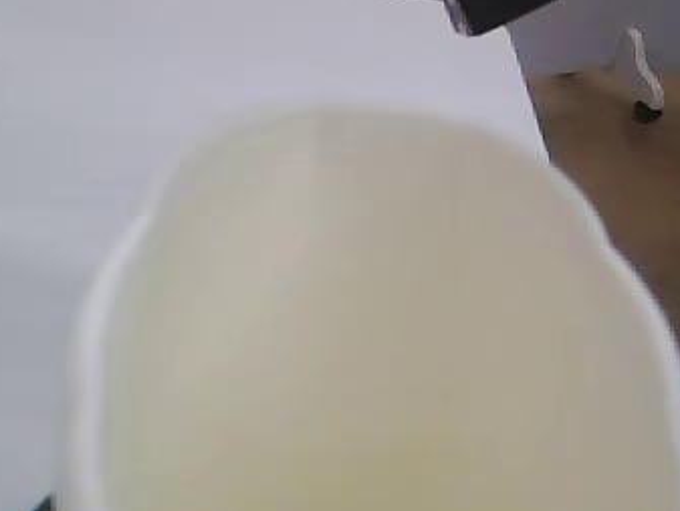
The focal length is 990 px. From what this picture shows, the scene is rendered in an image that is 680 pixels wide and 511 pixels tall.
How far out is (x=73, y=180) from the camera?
349 mm

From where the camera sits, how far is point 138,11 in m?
0.46

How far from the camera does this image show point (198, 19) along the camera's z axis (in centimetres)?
46.1

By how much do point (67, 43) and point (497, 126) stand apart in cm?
18.6

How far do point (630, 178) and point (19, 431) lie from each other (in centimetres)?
156.5

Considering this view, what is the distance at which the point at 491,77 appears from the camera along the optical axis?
458mm

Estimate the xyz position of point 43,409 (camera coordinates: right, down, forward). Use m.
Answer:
(-0.081, 0.042, 0.268)

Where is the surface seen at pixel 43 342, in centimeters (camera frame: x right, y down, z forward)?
(-8.6, 2.5, 28.7)

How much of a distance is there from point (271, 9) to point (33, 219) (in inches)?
7.79

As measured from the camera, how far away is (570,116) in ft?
6.02

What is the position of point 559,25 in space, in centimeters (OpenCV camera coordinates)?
(39.8, -41.7, 183.1)

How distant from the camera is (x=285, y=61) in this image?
443 millimetres

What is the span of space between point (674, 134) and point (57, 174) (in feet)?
5.48

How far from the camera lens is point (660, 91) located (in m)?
1.87

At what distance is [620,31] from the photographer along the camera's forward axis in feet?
6.12

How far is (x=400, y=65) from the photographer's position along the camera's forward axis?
1.495ft
